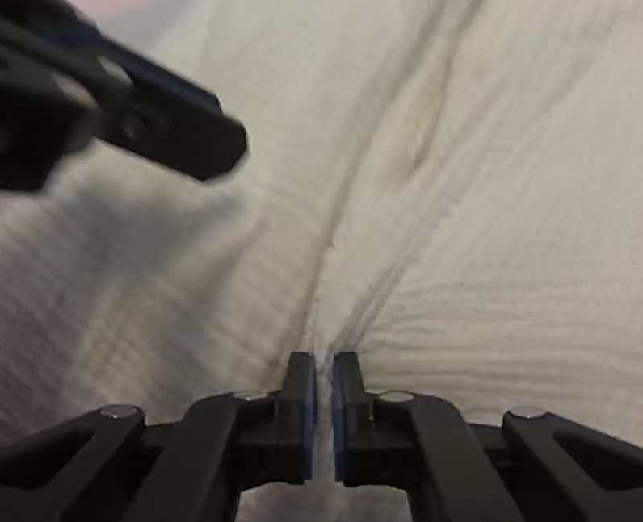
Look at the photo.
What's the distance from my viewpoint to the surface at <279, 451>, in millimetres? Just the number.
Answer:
93
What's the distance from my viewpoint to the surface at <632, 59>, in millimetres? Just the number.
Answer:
206
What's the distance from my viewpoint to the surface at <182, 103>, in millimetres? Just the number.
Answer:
146
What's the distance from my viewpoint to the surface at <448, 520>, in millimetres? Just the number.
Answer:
65
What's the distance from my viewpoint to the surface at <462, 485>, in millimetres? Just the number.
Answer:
72
